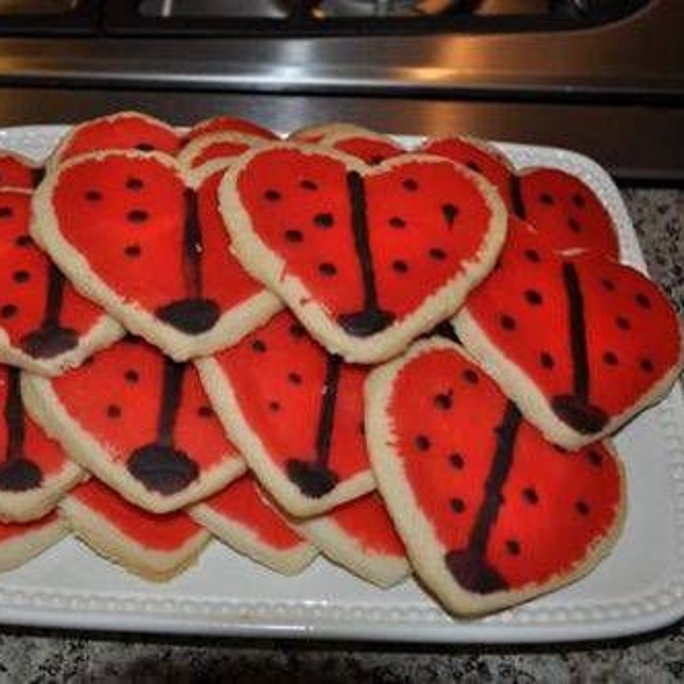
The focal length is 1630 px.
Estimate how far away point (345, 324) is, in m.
0.575
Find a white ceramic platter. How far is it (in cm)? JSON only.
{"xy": [326, 590], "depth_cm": 58.9}
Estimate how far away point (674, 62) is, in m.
0.776
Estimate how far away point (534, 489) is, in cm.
58.0
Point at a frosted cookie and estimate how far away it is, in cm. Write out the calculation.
Pixel: (361, 240)
Endpoints: (221, 211), (491, 266)
Size in pixels = sqrt((491 - 221)^2 + (266 - 211)^2) = 276 px
Physical size: about 10.0 cm
Distance = focal length * physical size / size in pixels = 1630 * 10.0 / 276 = 59.1 cm
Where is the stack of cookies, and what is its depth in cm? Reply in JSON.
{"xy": [270, 361], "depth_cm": 58.6}
